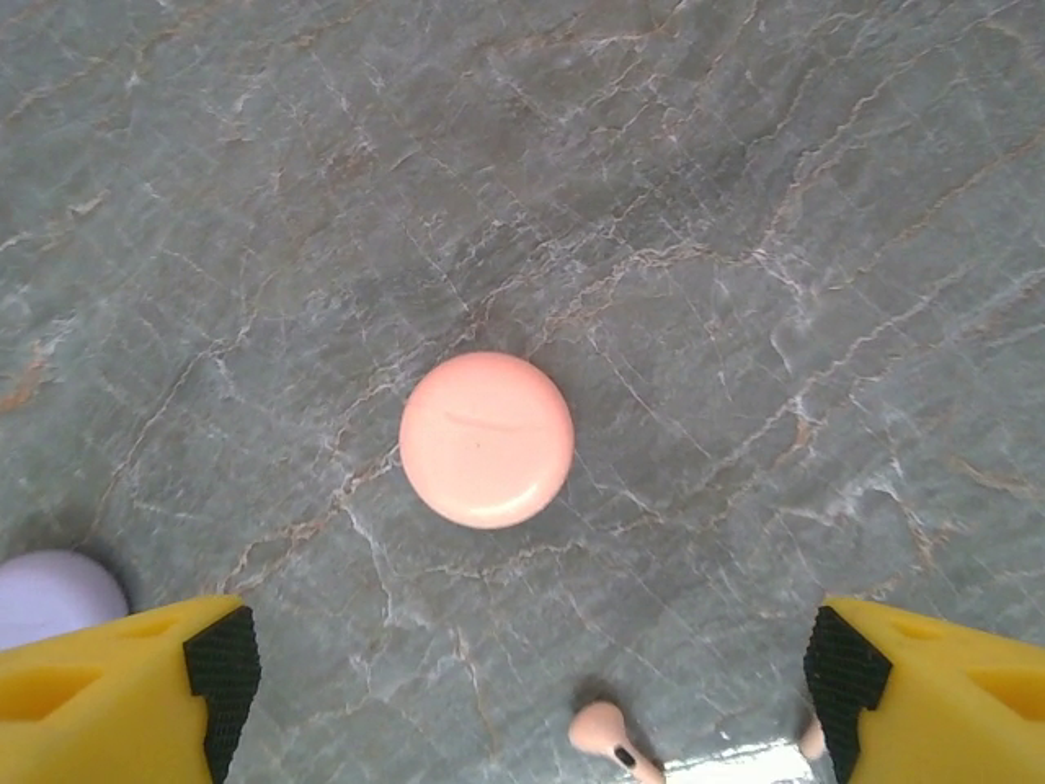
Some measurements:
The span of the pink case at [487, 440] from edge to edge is 4.9 cm.
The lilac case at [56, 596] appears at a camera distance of 19.0 cm.
